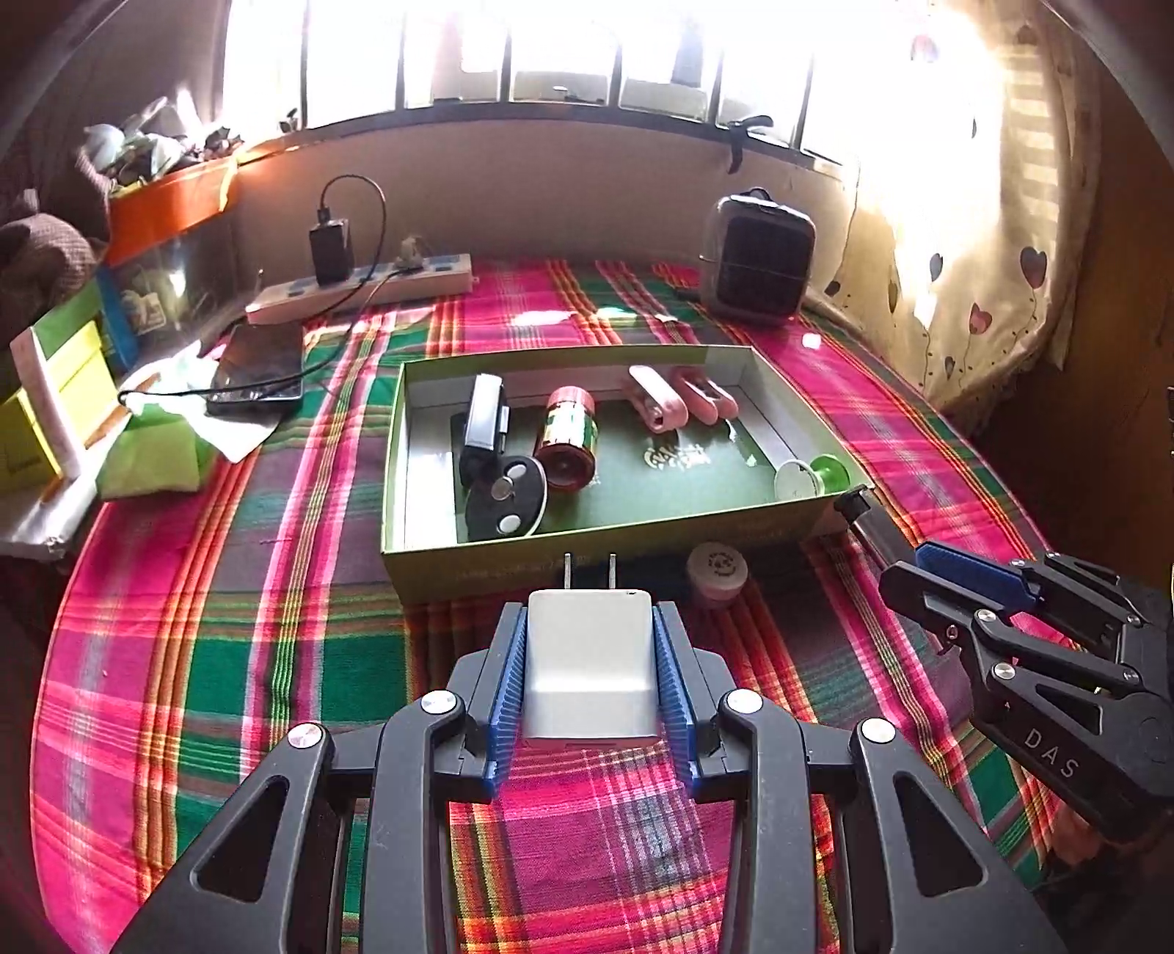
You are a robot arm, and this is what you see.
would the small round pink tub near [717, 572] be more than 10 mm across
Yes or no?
Yes

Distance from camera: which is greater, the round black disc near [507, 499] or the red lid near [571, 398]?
The red lid

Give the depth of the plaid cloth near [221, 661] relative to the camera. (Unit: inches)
Approx. 5.6 in

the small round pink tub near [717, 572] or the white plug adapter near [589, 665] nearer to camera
The white plug adapter

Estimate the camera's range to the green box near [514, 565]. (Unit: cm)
Approx. 17.3 cm

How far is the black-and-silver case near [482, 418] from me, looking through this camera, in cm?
Approx. 22.5 cm

